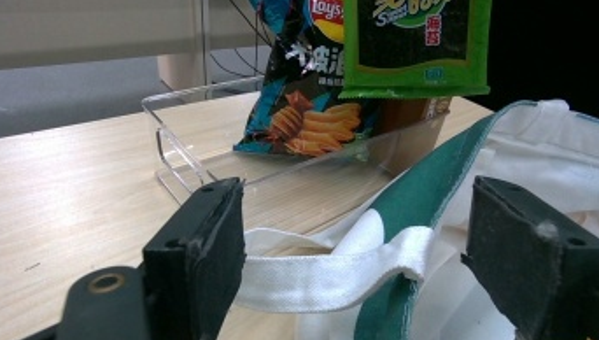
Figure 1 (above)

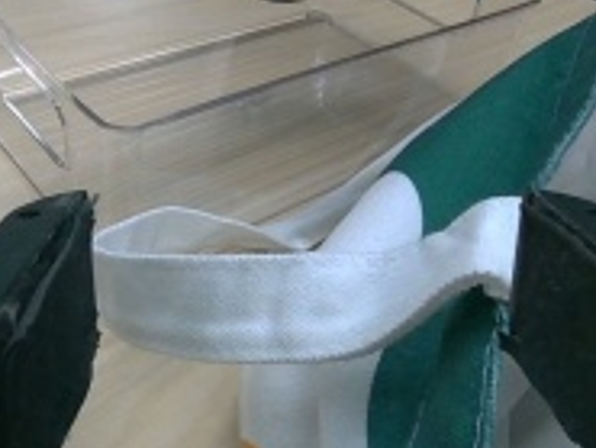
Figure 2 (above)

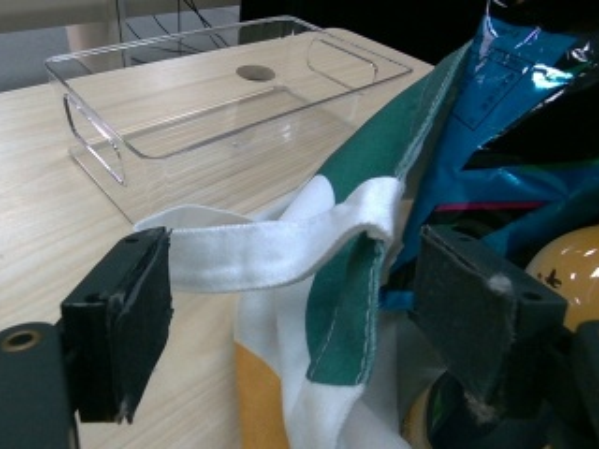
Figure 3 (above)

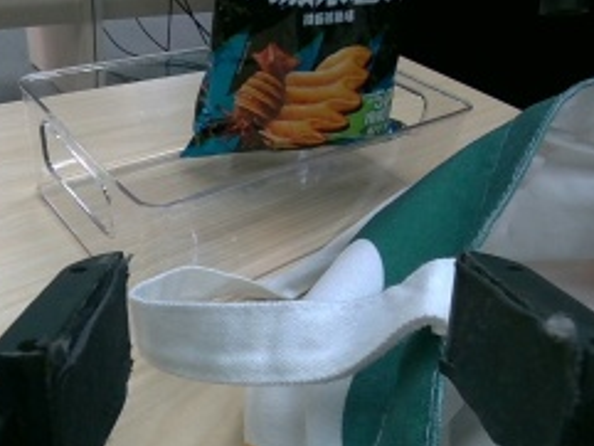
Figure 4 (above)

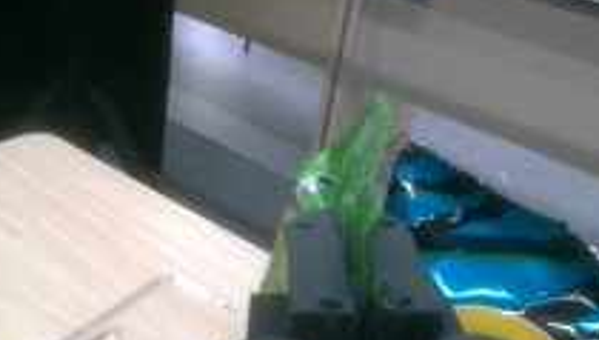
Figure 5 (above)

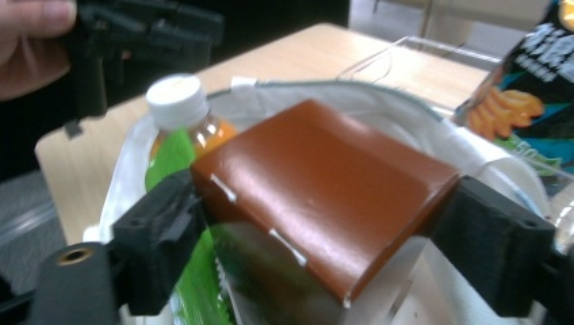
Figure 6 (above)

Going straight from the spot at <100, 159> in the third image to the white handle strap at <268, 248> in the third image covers 25.0 centimeters.
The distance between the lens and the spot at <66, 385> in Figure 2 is 8.4 centimeters.
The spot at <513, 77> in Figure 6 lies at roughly 26.3 centimeters from the camera.
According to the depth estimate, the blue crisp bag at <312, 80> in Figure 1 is 33.7 centimeters from the camera.
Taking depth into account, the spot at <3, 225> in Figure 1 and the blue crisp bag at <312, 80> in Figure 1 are 27.0 centimeters apart.
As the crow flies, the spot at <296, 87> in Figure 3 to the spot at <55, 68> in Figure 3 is 26.6 centimeters.
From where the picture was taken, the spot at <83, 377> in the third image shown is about 6.4 centimeters away.
